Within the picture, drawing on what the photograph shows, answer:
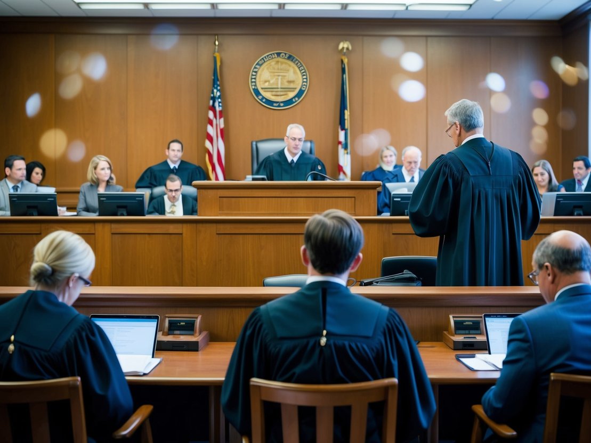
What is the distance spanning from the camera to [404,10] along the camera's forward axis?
7593 mm

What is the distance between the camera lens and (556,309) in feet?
5.47

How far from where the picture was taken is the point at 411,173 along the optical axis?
7.14 meters

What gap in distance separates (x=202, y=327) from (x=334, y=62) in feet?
20.7

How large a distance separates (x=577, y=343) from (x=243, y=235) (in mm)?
3301

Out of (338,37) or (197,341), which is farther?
(338,37)

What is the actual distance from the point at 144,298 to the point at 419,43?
22.3ft

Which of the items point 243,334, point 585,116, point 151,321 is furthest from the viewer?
point 585,116

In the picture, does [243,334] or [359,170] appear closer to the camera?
[243,334]

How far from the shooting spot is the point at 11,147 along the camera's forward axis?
822cm

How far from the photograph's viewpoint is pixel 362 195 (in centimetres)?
492

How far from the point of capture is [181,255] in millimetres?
4713

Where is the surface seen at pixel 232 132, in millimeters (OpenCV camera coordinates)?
(-880, -1242, 8236)

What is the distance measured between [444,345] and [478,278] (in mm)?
953

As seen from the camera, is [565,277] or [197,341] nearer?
[565,277]

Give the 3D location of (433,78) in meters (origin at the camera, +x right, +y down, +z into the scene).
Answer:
(1.93, -2.01, 8.19)

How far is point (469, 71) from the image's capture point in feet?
26.8

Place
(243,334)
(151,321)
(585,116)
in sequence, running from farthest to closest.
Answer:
1. (585,116)
2. (151,321)
3. (243,334)

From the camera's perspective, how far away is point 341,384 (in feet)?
4.83

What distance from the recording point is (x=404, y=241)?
4.68 metres

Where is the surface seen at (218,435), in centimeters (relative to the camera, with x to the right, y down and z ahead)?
(-28, 79, 218)

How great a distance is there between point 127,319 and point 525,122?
7290mm

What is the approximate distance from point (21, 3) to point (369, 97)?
4659mm
